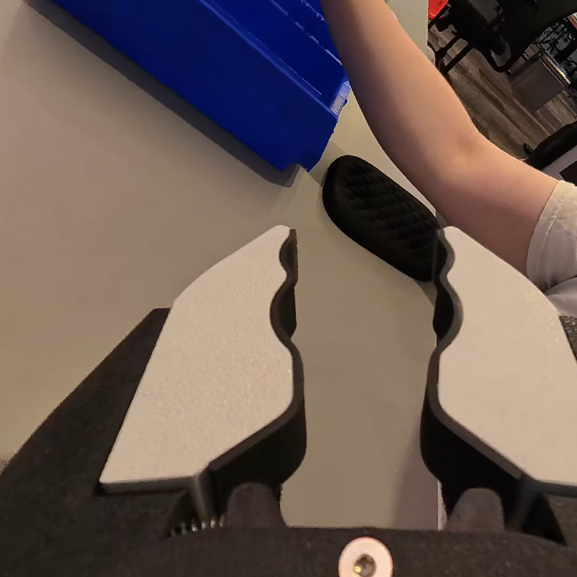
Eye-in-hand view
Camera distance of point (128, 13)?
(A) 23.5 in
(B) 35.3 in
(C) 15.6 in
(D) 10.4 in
C
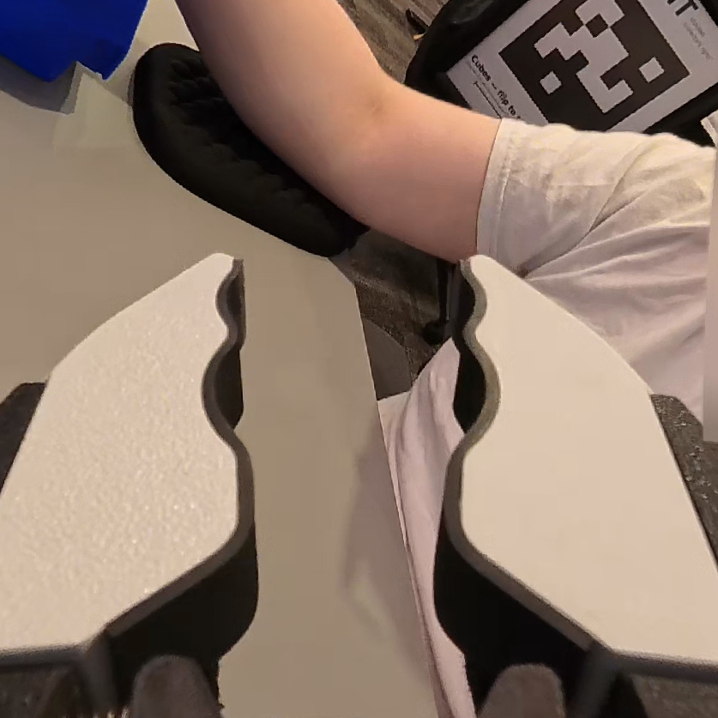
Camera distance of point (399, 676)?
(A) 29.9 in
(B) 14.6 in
B
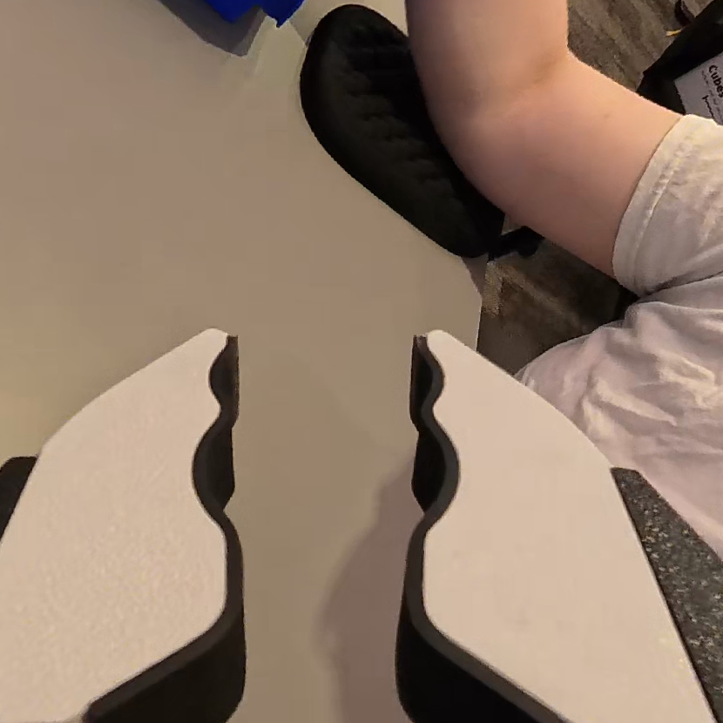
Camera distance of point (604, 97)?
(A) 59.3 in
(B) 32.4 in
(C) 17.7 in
C
